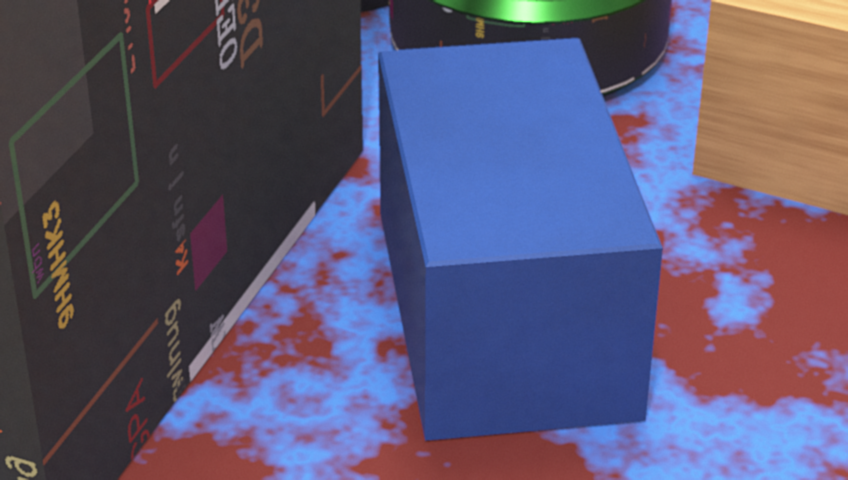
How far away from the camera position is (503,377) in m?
0.412

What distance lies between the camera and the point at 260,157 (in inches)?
17.59

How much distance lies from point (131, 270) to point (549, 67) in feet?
0.400

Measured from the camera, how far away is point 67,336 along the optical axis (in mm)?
372

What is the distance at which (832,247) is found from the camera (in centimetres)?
48.1

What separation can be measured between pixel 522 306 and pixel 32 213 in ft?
0.363

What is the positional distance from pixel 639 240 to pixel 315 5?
0.367ft

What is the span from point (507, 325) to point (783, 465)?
7.1cm

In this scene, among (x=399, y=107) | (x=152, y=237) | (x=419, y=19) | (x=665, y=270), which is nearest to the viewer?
(x=152, y=237)

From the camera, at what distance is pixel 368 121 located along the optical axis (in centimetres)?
52.9

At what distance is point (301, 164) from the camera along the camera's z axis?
18.64 inches

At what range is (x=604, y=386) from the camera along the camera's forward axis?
41.8 cm

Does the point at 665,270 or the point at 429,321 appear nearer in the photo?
the point at 429,321

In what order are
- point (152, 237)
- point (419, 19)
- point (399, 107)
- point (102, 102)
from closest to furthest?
point (102, 102)
point (152, 237)
point (399, 107)
point (419, 19)

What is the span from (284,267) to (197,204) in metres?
0.060

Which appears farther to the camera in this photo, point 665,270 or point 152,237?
point 665,270

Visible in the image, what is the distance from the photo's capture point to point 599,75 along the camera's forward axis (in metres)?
0.529

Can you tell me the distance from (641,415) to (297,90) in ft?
0.387

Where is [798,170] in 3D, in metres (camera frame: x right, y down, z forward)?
(0.100, -0.019, 0.492)

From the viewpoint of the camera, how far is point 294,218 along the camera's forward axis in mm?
477

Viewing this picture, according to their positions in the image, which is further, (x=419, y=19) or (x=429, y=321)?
(x=419, y=19)

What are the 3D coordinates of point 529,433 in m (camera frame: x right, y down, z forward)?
(0.024, 0.044, 0.424)

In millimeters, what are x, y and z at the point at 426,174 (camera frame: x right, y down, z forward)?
(1, -15, 417)
